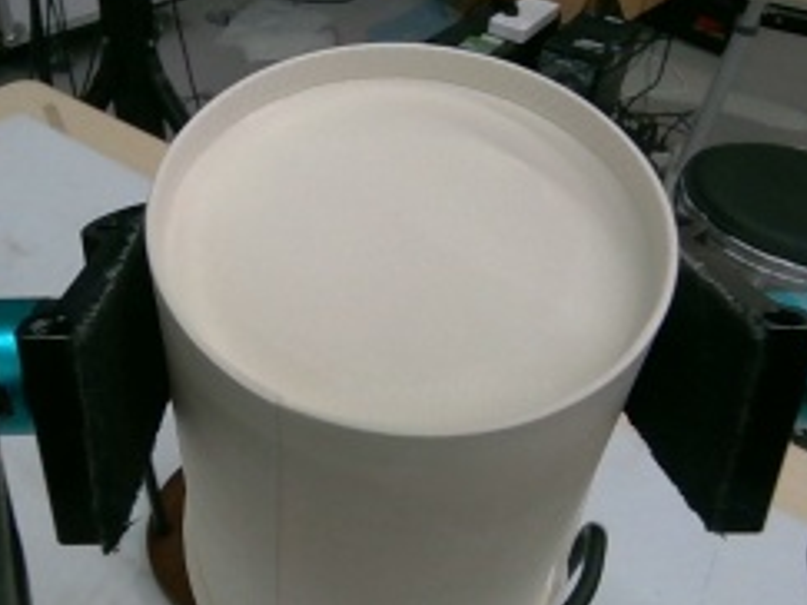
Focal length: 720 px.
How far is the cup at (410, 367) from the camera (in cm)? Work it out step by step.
Actual size ≈ 5.1 cm
Endpoints: (171, 367), (639, 367)
Apparent size = 639 − 171 = 468 px
Depth = focal length × actual size ÷ apparent size = 720 × 5.1 ÷ 468 = 7.8 cm
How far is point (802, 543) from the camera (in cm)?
39.2
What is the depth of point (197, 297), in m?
0.083
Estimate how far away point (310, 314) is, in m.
0.082
